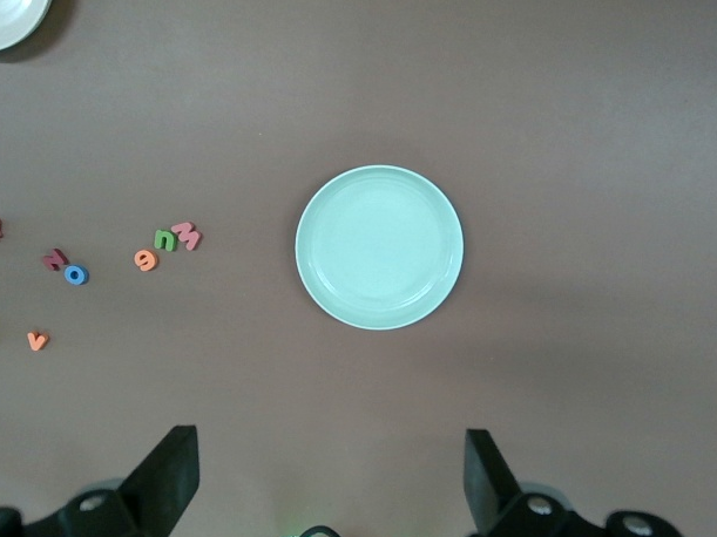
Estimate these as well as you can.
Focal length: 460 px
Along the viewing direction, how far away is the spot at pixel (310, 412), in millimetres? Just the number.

619

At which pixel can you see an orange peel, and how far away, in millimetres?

not in view

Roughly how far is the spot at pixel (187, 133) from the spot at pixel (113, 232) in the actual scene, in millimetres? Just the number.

159

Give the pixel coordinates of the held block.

held block not found

